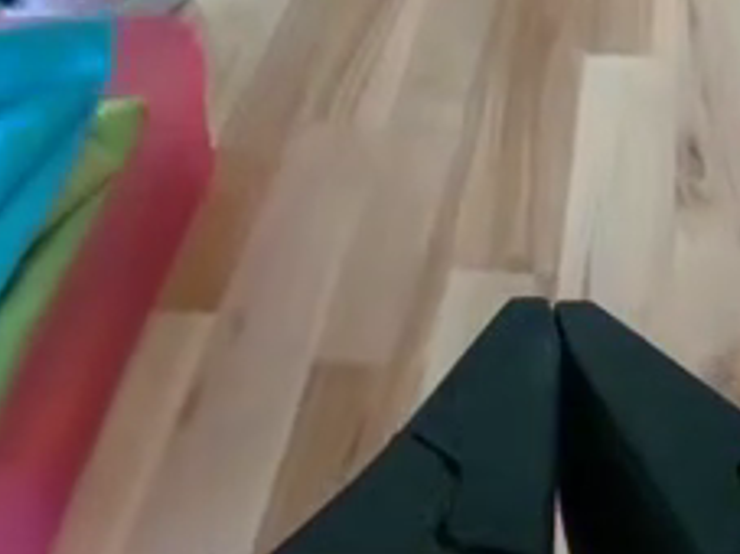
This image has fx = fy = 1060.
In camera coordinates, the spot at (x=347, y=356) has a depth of 0.40 m.
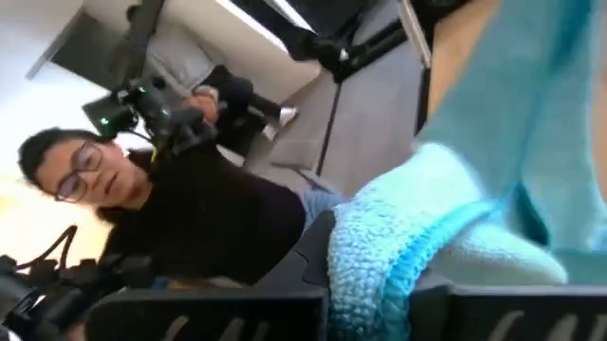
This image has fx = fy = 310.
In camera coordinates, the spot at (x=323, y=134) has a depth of 2.39 m.
